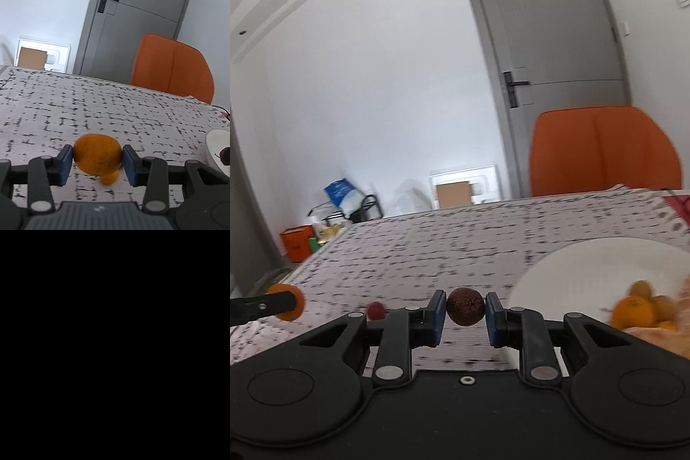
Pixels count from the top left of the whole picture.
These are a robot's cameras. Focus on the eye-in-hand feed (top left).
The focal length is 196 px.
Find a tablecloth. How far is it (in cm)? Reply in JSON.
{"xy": [37, 111], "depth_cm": 33.0}
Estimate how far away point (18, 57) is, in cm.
158.7
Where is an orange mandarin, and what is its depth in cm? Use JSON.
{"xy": [96, 156], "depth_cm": 13.0}
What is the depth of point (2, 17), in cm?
145.6
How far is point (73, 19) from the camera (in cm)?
156.2
